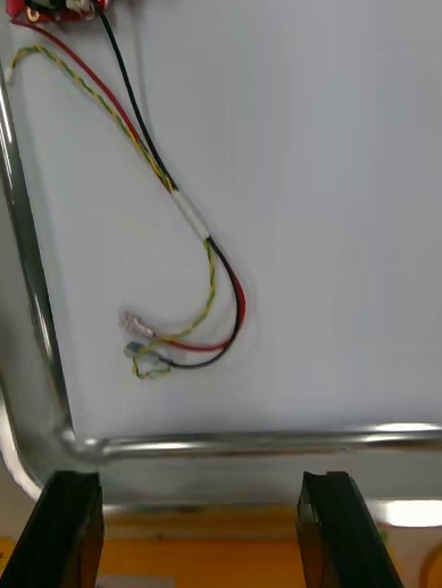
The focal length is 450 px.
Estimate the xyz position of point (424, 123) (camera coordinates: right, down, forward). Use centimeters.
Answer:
(7.7, -6.5, 16.9)

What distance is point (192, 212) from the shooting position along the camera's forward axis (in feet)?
0.629

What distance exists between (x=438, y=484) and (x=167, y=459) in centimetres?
11.5

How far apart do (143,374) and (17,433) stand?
0.203ft

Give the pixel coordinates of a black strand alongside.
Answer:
(238, 291)

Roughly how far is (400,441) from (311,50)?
0.545ft

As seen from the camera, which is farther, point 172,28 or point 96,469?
point 96,469

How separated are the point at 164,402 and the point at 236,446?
40mm

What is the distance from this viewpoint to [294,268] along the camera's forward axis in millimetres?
191

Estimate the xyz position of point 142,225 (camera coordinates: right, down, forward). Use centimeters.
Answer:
(-3.5, -3.1, 19.6)

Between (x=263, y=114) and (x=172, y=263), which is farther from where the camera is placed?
(x=172, y=263)

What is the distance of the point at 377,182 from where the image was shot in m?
0.177

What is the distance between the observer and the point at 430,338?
0.189 metres

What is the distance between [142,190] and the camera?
193 mm

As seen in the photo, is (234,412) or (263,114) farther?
(234,412)

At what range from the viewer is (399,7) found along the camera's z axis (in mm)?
161

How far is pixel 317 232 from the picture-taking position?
18.6 centimetres

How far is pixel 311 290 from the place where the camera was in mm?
192
